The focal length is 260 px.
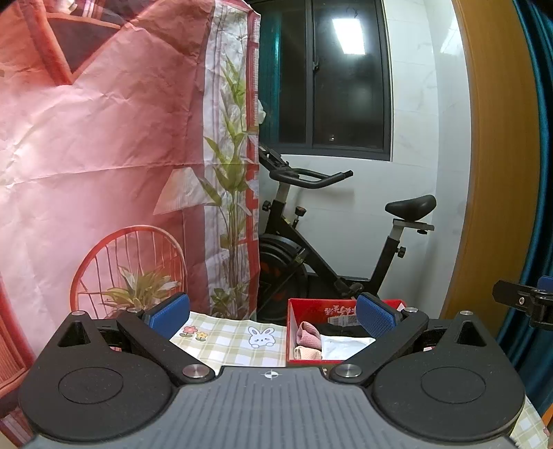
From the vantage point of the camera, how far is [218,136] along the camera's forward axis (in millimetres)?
848

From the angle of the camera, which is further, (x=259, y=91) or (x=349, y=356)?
(x=259, y=91)

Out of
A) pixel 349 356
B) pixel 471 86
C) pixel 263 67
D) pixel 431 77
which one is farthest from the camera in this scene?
pixel 263 67

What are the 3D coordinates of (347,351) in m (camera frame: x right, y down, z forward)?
(0.160, 0.251, 0.494)

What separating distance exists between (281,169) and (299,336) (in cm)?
79.8

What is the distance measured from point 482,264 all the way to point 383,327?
91.5 centimetres

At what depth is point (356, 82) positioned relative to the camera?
4.454 ft

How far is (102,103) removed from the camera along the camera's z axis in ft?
1.36

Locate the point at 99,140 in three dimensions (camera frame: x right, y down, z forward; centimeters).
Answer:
(-37.1, -19.9, 43.5)

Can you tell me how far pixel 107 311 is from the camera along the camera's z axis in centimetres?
50.4

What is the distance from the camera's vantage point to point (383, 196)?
1354 millimetres

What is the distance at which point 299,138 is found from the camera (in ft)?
5.24

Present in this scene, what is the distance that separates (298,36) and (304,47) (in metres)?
0.12

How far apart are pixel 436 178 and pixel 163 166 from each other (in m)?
1.34

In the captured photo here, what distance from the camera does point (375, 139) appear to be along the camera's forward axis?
55.51 inches

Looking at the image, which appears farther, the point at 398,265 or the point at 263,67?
the point at 263,67

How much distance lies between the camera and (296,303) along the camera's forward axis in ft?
2.08

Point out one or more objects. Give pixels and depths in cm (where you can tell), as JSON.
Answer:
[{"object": "red box", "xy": [293, 331]}, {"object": "black exercise bike", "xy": [311, 249], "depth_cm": 129.1}, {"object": "red printed backdrop", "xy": [103, 155], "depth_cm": 45.5}, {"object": "checked tablecloth", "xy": [227, 340], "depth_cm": 64.8}, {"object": "dark window", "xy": [331, 79]}]
